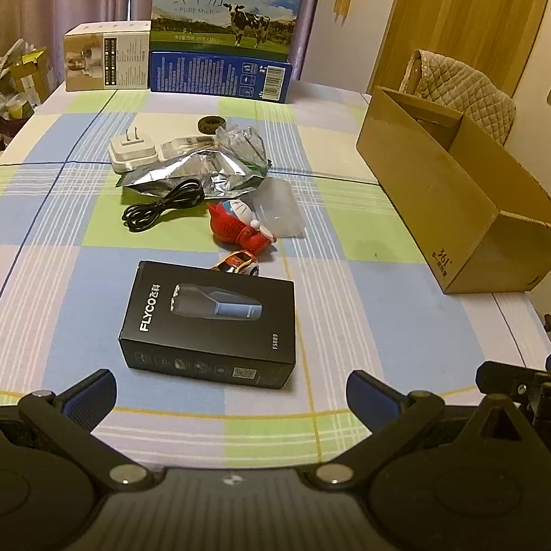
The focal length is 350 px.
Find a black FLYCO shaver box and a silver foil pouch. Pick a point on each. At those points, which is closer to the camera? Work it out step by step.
Black FLYCO shaver box: pixel (211, 326), depth ~ 25.3 cm
Silver foil pouch: pixel (194, 171), depth ~ 40.0 cm
Compare the depths: 25.3 < 40.0
Answer: black FLYCO shaver box
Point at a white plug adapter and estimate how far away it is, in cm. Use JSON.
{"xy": [131, 151], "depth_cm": 43.1}
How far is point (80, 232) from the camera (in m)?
0.364
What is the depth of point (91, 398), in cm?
11.0
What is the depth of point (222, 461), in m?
0.233
